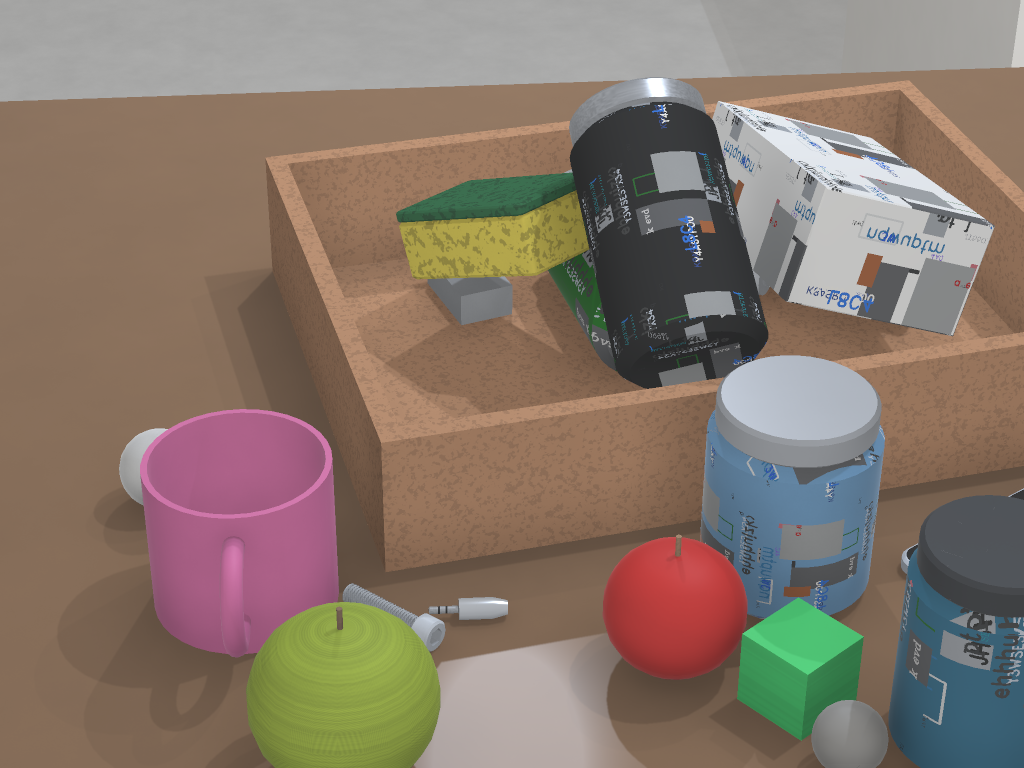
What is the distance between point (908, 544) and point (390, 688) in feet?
1.011

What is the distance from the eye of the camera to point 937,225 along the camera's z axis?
1107 millimetres

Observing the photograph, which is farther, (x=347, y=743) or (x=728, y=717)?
(x=728, y=717)

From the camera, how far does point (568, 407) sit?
1017mm

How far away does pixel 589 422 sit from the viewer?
3.341 feet

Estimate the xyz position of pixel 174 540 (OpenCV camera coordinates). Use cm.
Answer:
(-15.0, 6.9, 95.6)

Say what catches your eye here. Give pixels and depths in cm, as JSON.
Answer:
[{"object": "box", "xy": [848, 222], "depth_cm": 109.3}, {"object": "plug", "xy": [475, 608], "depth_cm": 99.6}]

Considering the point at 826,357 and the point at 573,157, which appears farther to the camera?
the point at 826,357

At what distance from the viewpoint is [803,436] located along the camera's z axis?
948 millimetres

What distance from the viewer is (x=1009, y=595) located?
0.850 m

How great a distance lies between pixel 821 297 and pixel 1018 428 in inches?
4.71

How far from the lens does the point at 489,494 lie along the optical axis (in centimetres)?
102.5

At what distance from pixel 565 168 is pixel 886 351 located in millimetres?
223

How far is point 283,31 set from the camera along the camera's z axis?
329.4 centimetres

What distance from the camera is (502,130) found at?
1.265m

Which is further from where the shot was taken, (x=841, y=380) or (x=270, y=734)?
(x=841, y=380)

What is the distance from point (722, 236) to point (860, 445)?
15.7cm

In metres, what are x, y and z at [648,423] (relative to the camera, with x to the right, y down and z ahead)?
(0.065, 0.019, 1.028)
